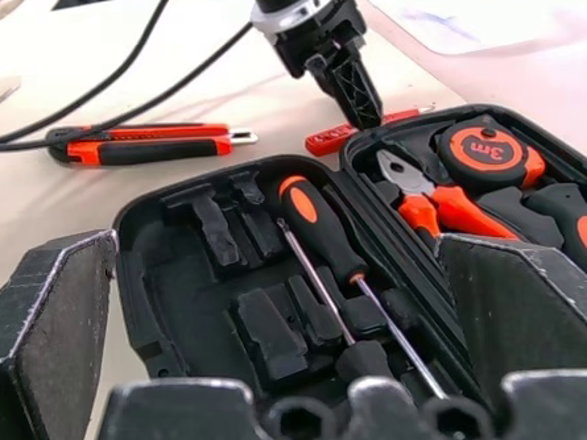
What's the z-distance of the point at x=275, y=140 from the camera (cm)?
The camera is 40.6 centimeters from the point at x=275, y=140.

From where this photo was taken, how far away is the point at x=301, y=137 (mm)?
The camera is 409 millimeters from the point at x=301, y=137.

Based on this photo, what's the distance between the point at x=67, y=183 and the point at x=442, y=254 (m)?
0.327 meters or so.

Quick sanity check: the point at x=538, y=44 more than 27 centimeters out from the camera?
Yes.

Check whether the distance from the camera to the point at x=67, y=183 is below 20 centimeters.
No.

